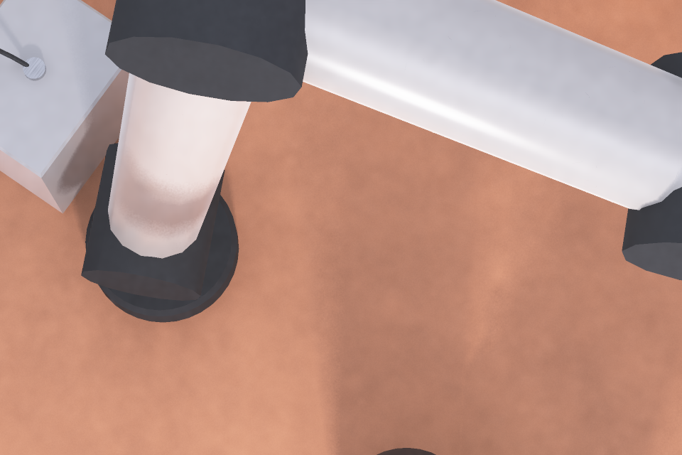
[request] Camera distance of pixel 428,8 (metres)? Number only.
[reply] 0.91
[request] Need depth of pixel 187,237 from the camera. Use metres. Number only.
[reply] 1.40
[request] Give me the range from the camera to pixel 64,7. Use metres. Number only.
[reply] 1.50
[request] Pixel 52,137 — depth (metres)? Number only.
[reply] 1.48
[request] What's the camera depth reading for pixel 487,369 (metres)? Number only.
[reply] 1.57
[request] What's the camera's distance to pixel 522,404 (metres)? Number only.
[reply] 1.56
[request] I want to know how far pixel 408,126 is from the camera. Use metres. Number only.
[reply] 1.61
